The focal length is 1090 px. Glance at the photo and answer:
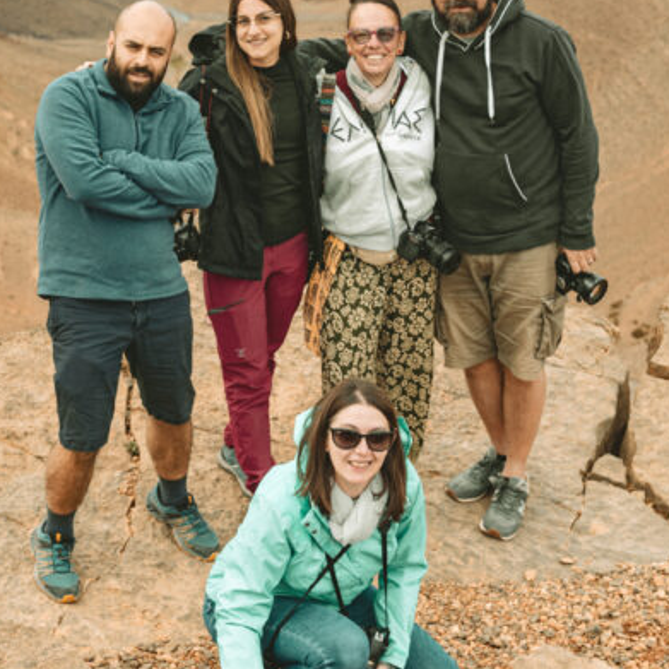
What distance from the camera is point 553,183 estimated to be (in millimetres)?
3491

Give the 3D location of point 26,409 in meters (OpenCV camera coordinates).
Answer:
(-1.41, 0.34, 4.97)

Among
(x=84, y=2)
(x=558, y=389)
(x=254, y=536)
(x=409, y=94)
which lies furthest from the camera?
(x=84, y=2)

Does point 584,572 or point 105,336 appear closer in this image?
point 105,336

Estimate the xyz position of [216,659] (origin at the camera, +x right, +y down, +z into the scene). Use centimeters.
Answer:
(-36, 98, 333)

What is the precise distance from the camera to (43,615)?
350cm

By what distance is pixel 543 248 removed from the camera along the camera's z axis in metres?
3.56

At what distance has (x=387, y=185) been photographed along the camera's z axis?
133 inches

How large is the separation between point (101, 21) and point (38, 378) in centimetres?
1903

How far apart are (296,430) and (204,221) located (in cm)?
92

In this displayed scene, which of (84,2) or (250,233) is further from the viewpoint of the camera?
(84,2)

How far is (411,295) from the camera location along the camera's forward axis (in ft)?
11.7

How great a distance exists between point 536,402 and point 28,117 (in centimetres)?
1082

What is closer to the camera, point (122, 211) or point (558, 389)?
point (122, 211)

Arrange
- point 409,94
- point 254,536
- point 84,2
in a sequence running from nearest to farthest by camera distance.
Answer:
point 254,536 → point 409,94 → point 84,2

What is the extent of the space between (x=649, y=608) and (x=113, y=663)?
1.77 m

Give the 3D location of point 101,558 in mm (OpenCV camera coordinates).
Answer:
(-812, 781, 3823)

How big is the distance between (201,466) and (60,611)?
1.06 m

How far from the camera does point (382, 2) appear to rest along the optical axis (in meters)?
3.18

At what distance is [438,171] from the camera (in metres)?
3.43

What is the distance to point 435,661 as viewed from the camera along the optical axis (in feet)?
9.88

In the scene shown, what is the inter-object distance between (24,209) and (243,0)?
8619 millimetres

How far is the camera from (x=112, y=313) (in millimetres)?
3200
